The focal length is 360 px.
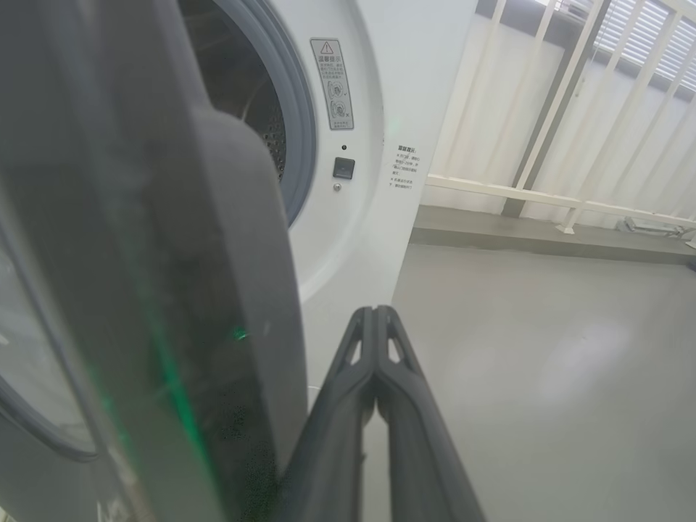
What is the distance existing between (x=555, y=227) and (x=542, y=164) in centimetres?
33.3

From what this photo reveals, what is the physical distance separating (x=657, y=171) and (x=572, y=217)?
0.420 m

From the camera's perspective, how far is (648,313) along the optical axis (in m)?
1.135

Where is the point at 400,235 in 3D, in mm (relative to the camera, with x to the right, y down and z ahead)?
(60, -27, 410)

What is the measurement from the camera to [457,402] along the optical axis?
27.49 inches

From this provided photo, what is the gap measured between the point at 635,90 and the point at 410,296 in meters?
1.109

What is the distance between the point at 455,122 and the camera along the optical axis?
119.6cm

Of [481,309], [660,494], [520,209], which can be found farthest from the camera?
[520,209]

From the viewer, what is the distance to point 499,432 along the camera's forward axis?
65.2 cm

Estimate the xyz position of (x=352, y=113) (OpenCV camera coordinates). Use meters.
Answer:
(0.005, -0.139, 0.342)

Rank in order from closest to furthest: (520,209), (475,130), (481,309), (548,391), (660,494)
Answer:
(660,494) < (548,391) < (481,309) < (475,130) < (520,209)

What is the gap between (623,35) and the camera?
1032 millimetres

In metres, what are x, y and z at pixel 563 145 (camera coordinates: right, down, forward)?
(0.788, -0.422, 1.243)

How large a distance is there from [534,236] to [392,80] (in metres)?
1.263

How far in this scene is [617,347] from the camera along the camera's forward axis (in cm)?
94.1

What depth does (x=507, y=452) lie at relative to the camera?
61.8 cm

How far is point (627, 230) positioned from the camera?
1.532m

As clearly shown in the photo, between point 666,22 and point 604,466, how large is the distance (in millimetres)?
1355

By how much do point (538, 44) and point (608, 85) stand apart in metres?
0.308

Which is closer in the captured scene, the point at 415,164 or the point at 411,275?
the point at 415,164

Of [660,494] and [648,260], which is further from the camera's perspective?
[648,260]

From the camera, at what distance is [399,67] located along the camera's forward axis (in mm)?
313

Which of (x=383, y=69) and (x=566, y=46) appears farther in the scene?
(x=566, y=46)
